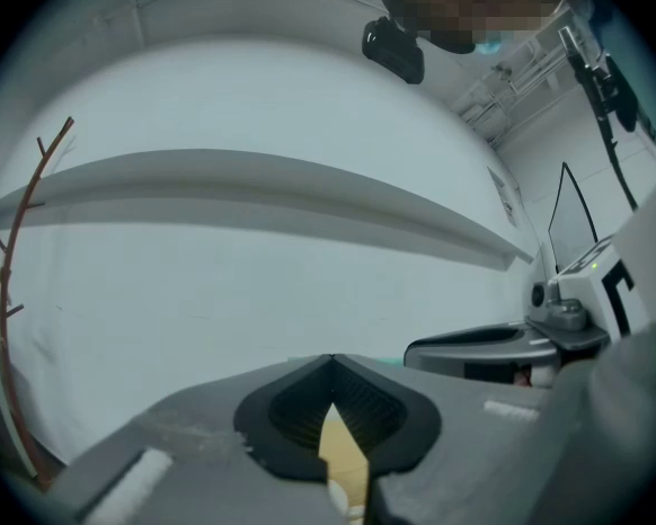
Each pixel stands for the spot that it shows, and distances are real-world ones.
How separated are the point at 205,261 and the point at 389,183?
0.595 metres

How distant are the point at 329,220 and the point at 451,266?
25.98 inches

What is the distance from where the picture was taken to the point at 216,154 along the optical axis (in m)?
0.356

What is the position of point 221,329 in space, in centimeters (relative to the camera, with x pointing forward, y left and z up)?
(39.4, 28.6, -18.1)

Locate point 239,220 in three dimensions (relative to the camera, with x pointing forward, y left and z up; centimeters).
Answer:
(47.7, 27.0, 13.1)

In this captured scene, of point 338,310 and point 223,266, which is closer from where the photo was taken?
point 223,266

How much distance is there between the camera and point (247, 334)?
415 mm

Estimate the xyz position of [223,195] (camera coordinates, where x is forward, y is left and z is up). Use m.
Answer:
(0.476, 0.335, 0.218)

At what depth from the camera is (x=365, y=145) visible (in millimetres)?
503

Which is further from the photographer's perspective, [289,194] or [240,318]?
[289,194]

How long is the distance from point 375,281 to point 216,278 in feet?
1.648

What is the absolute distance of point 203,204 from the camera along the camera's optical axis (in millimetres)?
449

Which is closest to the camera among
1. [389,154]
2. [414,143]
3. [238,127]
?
[238,127]

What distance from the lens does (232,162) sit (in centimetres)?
39.2

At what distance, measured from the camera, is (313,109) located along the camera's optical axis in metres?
0.482

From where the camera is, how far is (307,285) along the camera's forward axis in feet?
1.641

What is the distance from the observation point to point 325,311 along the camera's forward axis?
49.9 centimetres

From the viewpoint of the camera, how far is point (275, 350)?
0.428 metres

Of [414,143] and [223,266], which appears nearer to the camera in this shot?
[223,266]

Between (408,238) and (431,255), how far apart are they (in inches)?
5.82

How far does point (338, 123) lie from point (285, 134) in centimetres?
21.5

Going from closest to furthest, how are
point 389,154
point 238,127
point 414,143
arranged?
point 238,127
point 389,154
point 414,143

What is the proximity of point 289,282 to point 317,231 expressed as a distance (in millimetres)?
190
